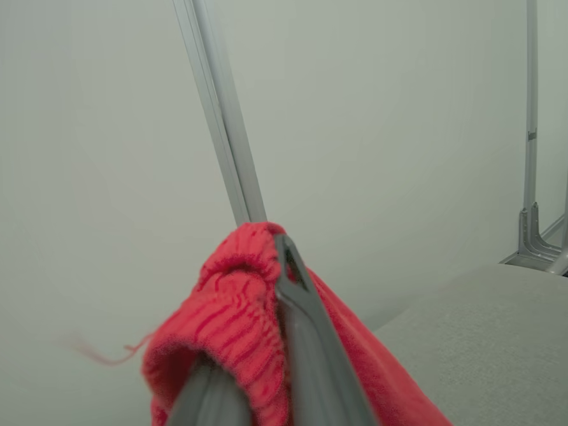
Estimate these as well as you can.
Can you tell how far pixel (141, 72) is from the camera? The depth is 0.468 meters.
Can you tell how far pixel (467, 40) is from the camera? The depth is 0.762 meters.
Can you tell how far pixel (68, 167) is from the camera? The depth is 0.453 meters.
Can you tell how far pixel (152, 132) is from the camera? The depth is 0.498 meters.
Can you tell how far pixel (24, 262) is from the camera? The depth is 0.450 meters.
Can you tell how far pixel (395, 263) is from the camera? The depth is 0.829 meters.
